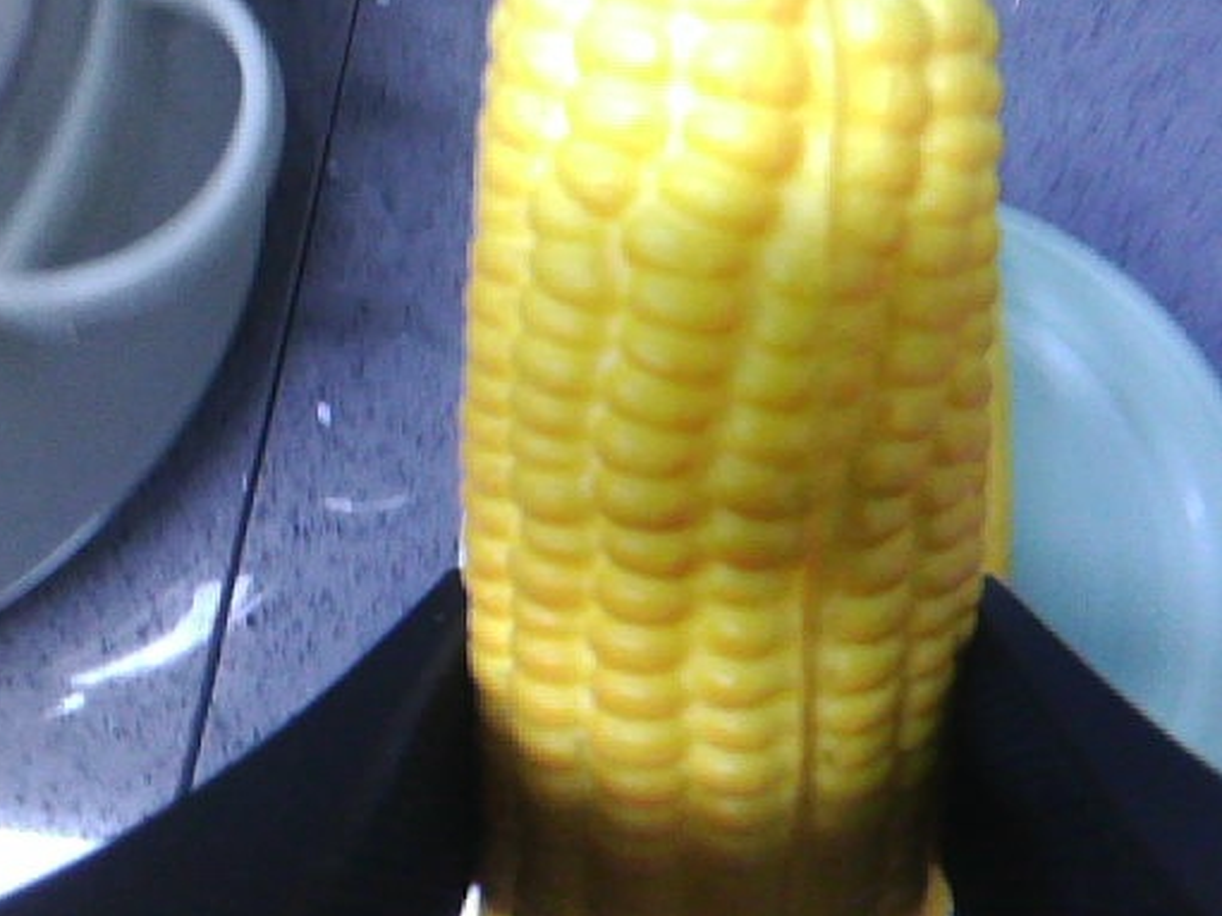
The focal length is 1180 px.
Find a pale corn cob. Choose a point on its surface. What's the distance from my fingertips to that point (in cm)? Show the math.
Where the fingertips would meet: pixel (730, 657), depth ≈ 12.0 cm
Pale corn cob: pixel (735, 407), depth ≈ 8.3 cm
Ahead = object depth − fingertip depth = 8.3 − 12.0 = -3.7 cm
Right of the fingertips ≈ 0.0 cm
Down from the fingertips ≈ -2.7 cm
Straight-line distance = √(ahead² + right² + down²) = √((-3.7)² + 0.0² + (-2.7)²) = 4.6 cm
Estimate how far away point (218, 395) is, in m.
0.308
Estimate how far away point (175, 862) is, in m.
0.066
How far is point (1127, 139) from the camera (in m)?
0.350
